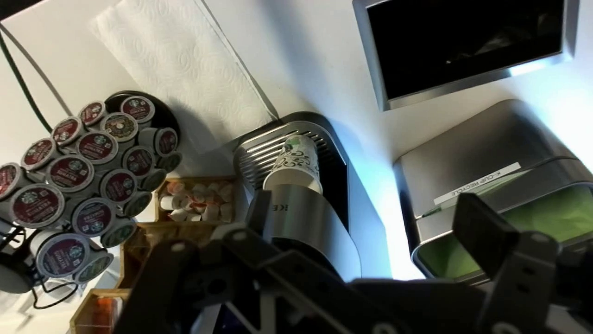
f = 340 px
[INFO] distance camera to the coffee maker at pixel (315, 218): 40.1 centimetres.
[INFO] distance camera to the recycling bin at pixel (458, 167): 50.7 centimetres.
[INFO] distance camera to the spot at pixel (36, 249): 37.1 centimetres.
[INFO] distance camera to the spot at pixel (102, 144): 46.6 centimetres.
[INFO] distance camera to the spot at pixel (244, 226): 12.1 centimetres.
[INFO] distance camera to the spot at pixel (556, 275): 9.7 centimetres.
